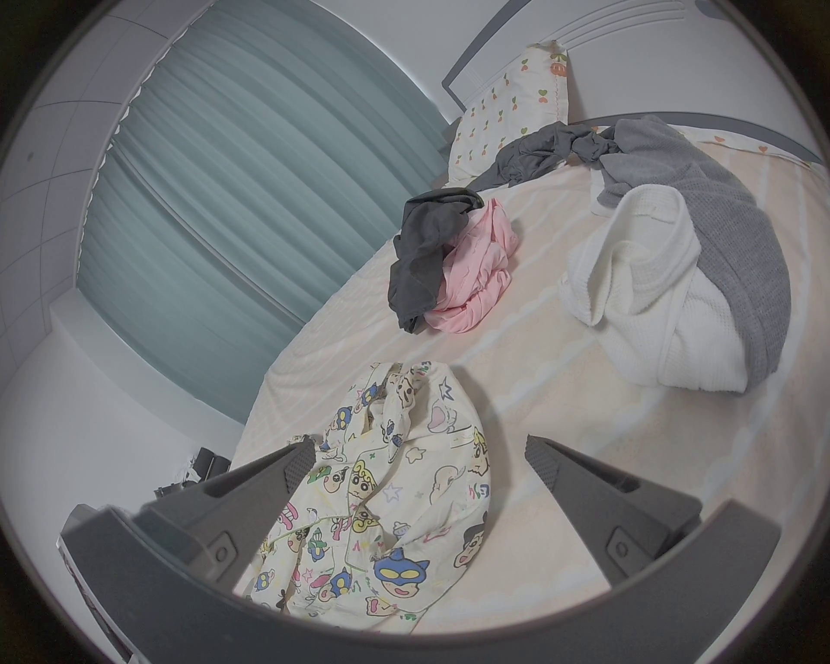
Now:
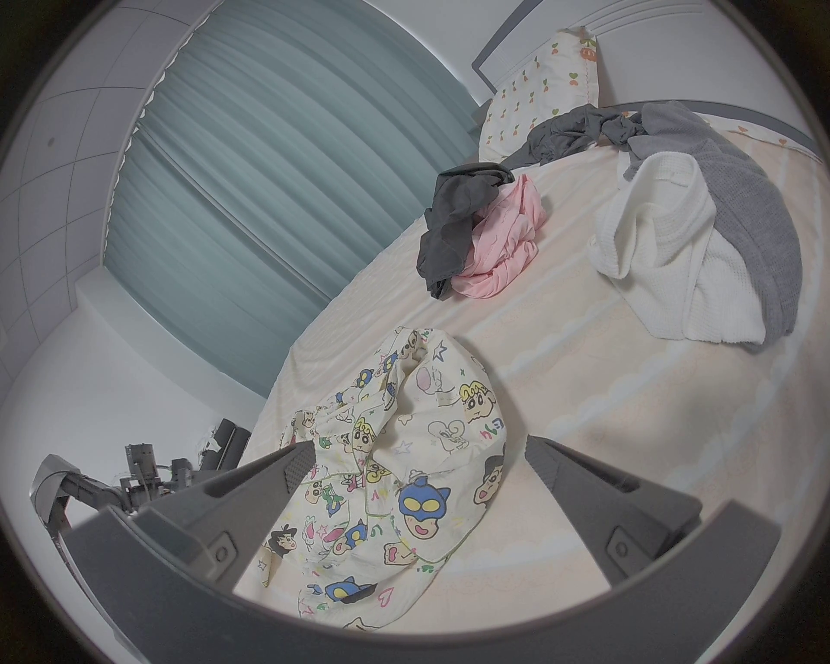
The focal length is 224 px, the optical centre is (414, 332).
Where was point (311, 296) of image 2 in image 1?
[285, 321]
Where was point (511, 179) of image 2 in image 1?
[480, 204]
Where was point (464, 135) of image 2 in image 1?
[434, 153]
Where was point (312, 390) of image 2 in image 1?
[291, 419]
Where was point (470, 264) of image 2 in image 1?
[442, 299]
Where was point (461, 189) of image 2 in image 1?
[429, 219]
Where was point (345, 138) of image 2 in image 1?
[317, 159]
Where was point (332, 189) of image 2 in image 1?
[303, 210]
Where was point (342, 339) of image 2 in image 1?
[316, 370]
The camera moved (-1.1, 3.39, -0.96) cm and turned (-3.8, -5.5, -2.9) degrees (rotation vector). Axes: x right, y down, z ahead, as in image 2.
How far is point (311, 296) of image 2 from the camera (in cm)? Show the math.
Match in image 1: (285, 321)
Lens distortion: too large to triangulate
Estimated depth ≈ 163.2 cm
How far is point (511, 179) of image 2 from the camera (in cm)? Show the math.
Match in image 1: (480, 204)
Lens distortion: too large to triangulate
Estimated depth ≈ 34.6 cm
